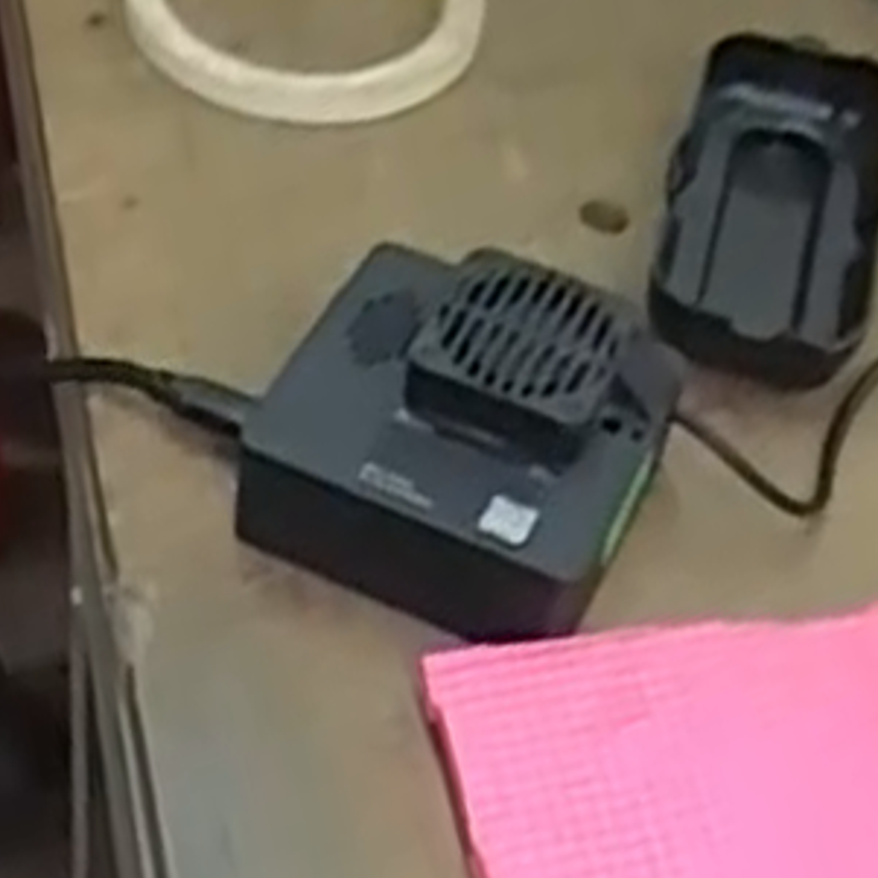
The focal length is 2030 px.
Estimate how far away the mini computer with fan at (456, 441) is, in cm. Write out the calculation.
Edges: (284, 363), (635, 515)
Physical span ≈ 8.2 cm
Span in pixels = √((635 - 284)² + (515 - 363)²) = 382 px
Depth = focal length · physical span / span in pixels = 2030 · 8.2 / 382 = 43.6 cm
